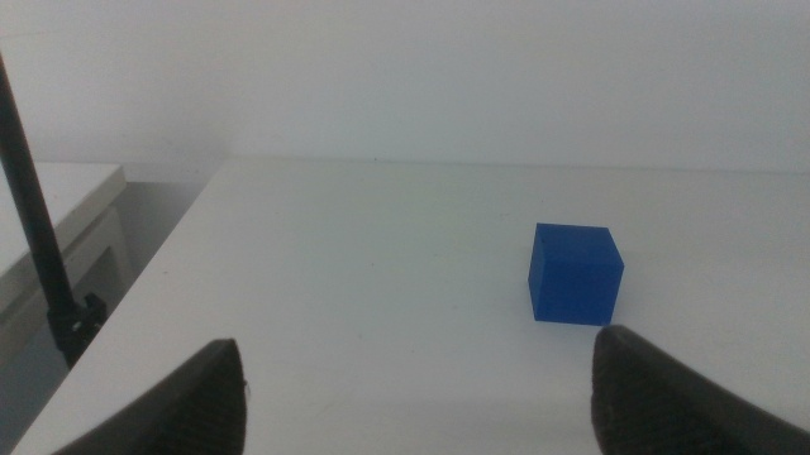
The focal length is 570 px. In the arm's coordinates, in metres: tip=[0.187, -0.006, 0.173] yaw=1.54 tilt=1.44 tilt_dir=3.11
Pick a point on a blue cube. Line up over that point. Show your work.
Blue cube: pixel (576, 274)
Spot straight below the gripper: below the picture
Gap right in the picture ≈ 0.111 m
Gap up in the picture ≈ 0.218 m
Picture right, in the arm's axes = (cos(yaw), sin(yaw)) = (cos(1.54), sin(1.54)) = (0.031, 1.000)
Picture up, in the arm's axes = (-sin(yaw), cos(yaw)) = (-1.000, 0.031)
Move = gap right × picture right + gap up × picture up = 0.111 × (0.031, 1.000) + 0.218 × (-1.000, 0.031) = (-0.215, 0.118) m
Target = tip + move = (0.187, -0.006) + (-0.215, 0.118) = (-0.028, 0.112) m
Length of the move = √((-0.215)² + 0.118²) = 0.245 m
Lined up to begin with (within 0.02 m)? 0.245 ≥ 0.02, so no
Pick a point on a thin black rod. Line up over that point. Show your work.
Thin black rod: pixel (44, 254)
Spot straight below the gripper: below the picture
Gap right in the picture ≈ -0.246 m
Gap up in the picture ≈ 0.250 m
Picture right, in the arm's axes = (cos(yaw), sin(yaw)) = (cos(1.54), sin(1.54)) = (0.031, 1.000)
Picture up, in the arm's axes = (-sin(yaw), cos(yaw)) = (-1.000, 0.031)
Move = gap right × picture right + gap up × picture up = -0.246 × (0.031, 1.000) + 0.250 × (-1.000, 0.031) = (-0.258, -0.238) m
Target = tip + move = (0.187, -0.006) + (-0.258, -0.238) = (-0.071, -0.244) m
Length of the move = √((-0.258)² + (-0.238)²) = 0.351 m
Lined up to begin with (within 0.02 m)? 0.351 ≥ 0.02, so no
